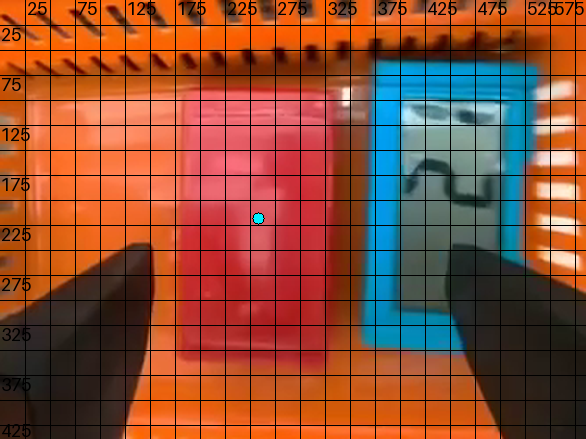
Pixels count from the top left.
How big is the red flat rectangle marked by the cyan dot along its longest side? 6 cm.
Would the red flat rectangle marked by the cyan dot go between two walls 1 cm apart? No.
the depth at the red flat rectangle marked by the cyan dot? 12 cm.
